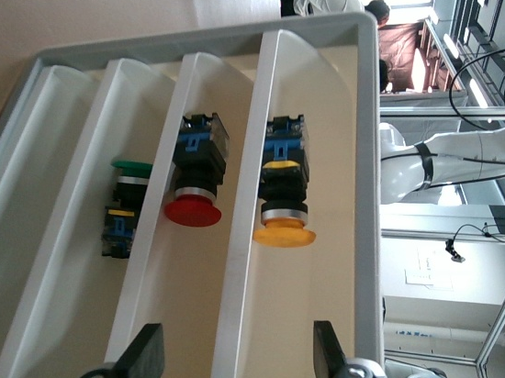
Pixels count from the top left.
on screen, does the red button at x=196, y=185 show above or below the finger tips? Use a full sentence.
In the photo, the red button at x=196, y=185 is above the finger tips.
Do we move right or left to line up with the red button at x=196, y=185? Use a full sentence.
For alignment with the red button at x=196, y=185, the direction of travel is left.
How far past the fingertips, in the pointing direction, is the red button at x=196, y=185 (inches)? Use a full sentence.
Depth-wise, along the approach, the red button at x=196, y=185 lies in front of the fingers by 3.3 inches.
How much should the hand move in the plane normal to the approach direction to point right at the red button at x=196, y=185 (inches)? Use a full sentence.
To line the gripper up with the red button at x=196, y=185 in its own frame, it should move 1.3 inches left and 2.6 inches up.
